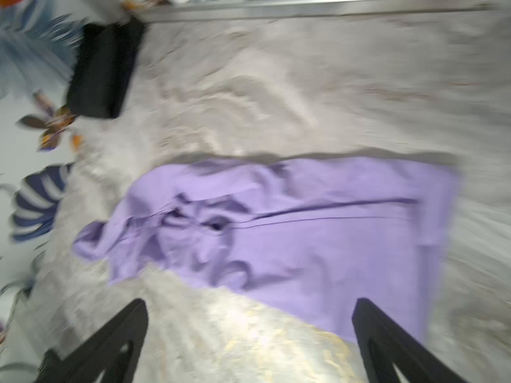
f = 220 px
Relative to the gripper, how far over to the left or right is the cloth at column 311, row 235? 7.3 cm to the right.
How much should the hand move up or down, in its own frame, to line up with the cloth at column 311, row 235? 8.7 cm down.
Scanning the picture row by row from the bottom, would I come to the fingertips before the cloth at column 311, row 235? Yes.
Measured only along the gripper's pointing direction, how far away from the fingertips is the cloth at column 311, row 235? 16.3 cm.
